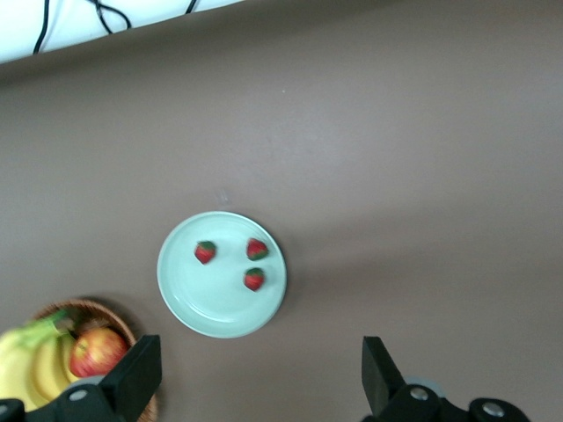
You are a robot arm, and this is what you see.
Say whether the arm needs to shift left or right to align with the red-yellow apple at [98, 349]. left
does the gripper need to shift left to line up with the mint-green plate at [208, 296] yes
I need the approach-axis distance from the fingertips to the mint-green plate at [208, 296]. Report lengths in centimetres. 37.5 centimetres
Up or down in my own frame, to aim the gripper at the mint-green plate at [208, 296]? down
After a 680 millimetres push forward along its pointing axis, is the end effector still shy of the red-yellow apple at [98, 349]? no
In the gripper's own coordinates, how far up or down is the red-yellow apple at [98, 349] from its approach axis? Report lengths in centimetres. down 16.6 centimetres
